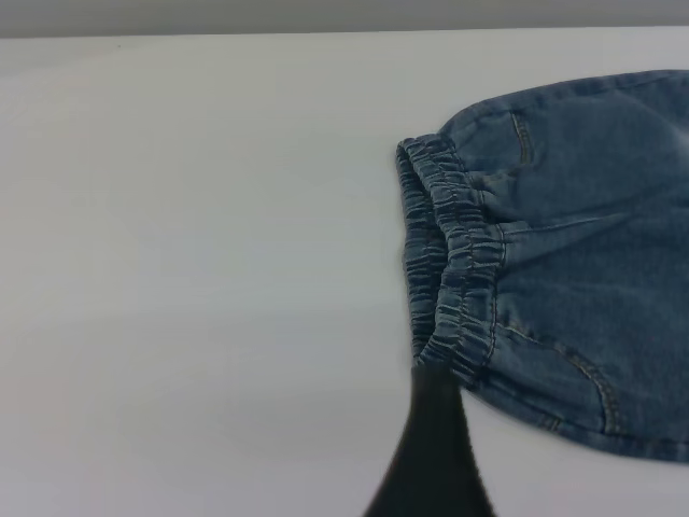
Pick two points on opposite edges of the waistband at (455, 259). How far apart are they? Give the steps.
True size ≈ 7.5 cm
Edges: (404, 263), (503, 256)
Size in the image = √((503 - 404)² + (263 - 256)²) = 99 px
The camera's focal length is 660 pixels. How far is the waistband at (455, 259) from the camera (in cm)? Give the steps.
Depth = focal length × true size / size in the image = 660 × 7.5 / 99 = 50.0 cm
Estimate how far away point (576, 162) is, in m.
0.566
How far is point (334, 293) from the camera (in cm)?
50.5
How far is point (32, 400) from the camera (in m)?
0.447
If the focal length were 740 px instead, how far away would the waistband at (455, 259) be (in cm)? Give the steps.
Depth = focal length × true size / size in the image = 740 × 7.5 / 99 = 56.1 cm
